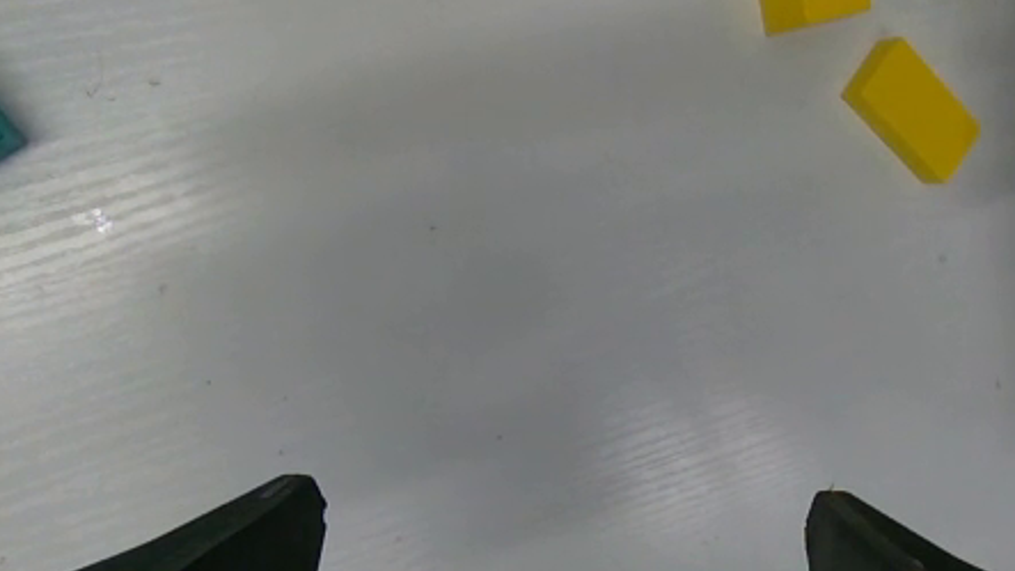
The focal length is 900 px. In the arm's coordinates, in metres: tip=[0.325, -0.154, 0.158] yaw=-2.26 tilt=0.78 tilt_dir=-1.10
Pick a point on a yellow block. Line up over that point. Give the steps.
Yellow block: at (899, 95)
Going straight down, the gripper lands at: (410, 377)
Gap right in the image: about 0.170 m
Gap up in the image: about 0.094 m
Image right, in the arm's axes = (cos(yaw), sin(yaw)) = (cos(-2.26), sin(-2.26)) = (-0.636, -0.772)
Image up, in the arm's axes = (-sin(yaw), cos(yaw)) = (0.772, -0.636)
Move = gap right * image right + gap up * image up = 0.170 * (-0.636, -0.772) + 0.094 * (0.772, -0.636) = (-0.036, -0.191) m
Target = tip + move = (0.325, -0.154) + (-0.036, -0.191) = (0.289, -0.345) m
Length of the move = sqrt((-0.036)^2 + (-0.191)^2) = 0.194 m
Already lined up (within 0.02 m)? 0.194 >= 0.02, so no
